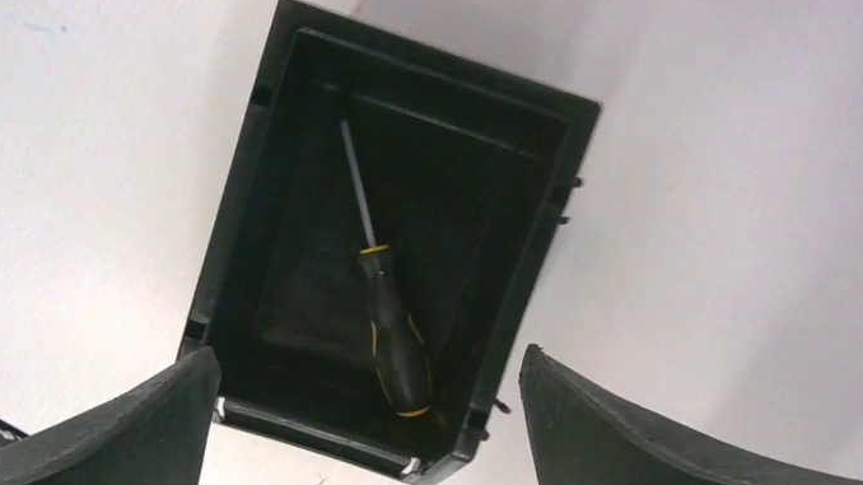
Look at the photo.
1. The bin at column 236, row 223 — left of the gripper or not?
Yep.
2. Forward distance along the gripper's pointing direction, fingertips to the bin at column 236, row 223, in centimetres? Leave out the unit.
6.8
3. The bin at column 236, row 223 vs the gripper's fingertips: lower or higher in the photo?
Higher.
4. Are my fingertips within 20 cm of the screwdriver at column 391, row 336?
Yep.
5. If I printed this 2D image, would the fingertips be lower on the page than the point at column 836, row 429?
Nope.
